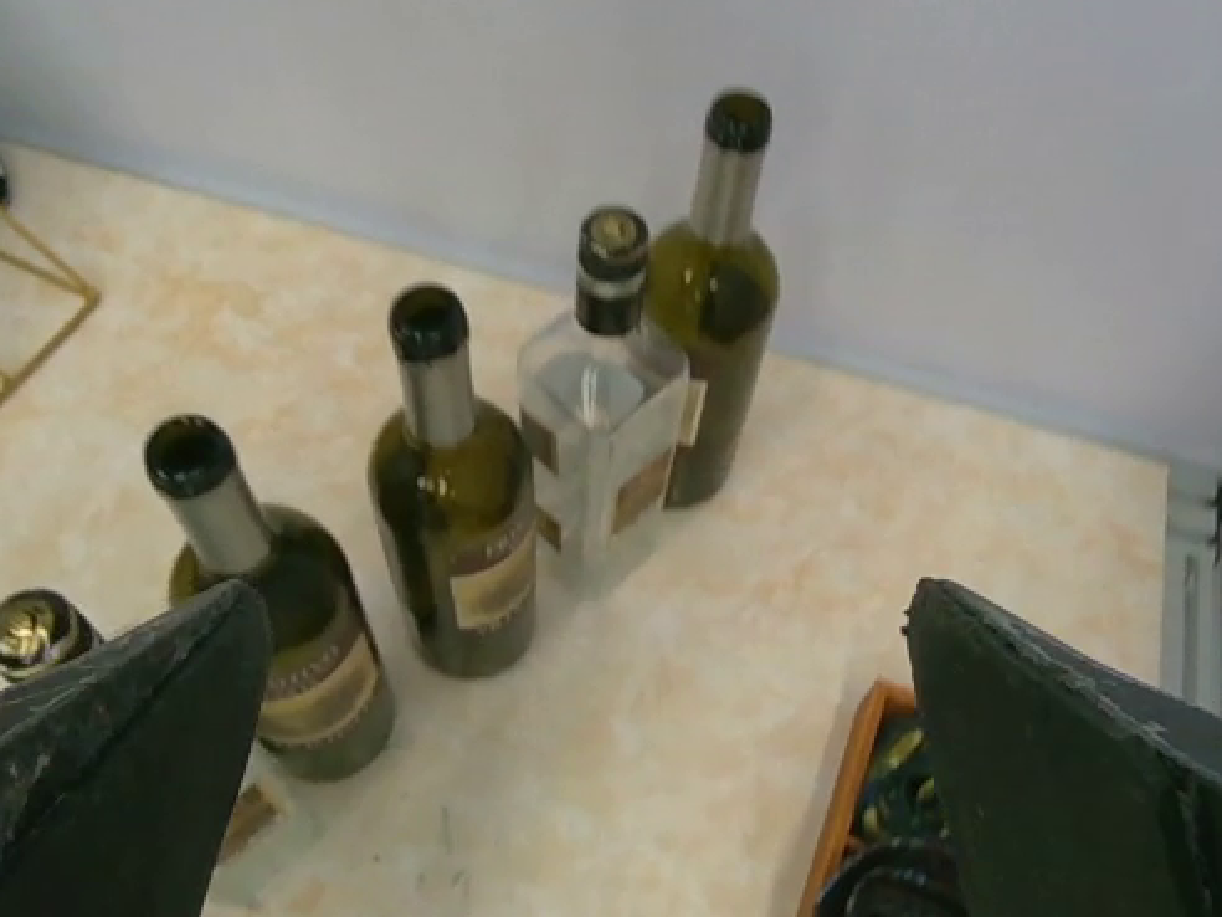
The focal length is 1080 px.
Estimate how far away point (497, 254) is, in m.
0.78
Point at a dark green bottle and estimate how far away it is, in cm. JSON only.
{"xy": [326, 716], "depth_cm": 49.5}
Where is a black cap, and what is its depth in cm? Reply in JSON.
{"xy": [428, 321], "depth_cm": 38.9}
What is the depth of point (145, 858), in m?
0.11
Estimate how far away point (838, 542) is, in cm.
67.9
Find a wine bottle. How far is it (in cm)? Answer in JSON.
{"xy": [450, 470], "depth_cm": 45.2}
